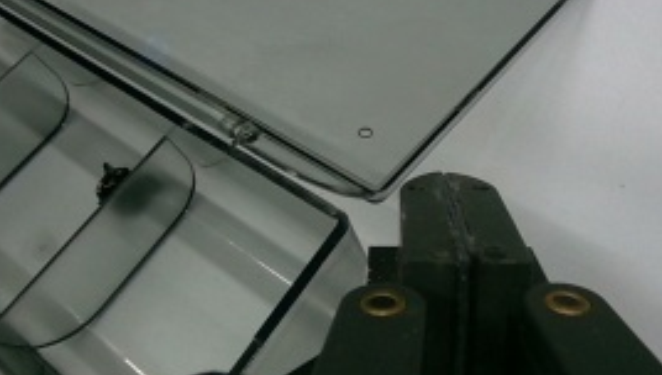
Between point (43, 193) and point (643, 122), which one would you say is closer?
point (643, 122)

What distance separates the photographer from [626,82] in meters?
0.143

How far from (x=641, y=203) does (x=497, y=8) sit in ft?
0.245

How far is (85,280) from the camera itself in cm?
13.9

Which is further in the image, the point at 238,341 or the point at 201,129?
the point at 238,341

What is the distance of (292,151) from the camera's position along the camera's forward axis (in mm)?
105

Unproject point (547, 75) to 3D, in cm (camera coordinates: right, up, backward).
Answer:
(6.3, 3.3, -15.0)

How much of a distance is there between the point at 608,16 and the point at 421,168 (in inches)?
3.00

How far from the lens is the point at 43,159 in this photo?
0.585ft

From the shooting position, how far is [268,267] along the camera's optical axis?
0.470ft

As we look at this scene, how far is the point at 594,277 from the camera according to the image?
12.2 cm

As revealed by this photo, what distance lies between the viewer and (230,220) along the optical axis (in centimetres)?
15.2

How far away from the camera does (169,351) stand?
0.140m

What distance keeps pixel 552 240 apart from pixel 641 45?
0.223ft

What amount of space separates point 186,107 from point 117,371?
0.071m

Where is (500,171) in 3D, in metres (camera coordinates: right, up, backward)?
(0.046, 0.004, -0.141)

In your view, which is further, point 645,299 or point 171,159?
point 171,159

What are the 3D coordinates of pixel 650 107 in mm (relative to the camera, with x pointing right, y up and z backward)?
(88, 22, -138)

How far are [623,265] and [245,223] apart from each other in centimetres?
9.8

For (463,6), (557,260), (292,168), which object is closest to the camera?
(292,168)

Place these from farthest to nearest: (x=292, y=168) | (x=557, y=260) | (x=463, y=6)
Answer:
(x=463, y=6), (x=557, y=260), (x=292, y=168)

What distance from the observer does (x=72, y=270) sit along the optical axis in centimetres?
13.4
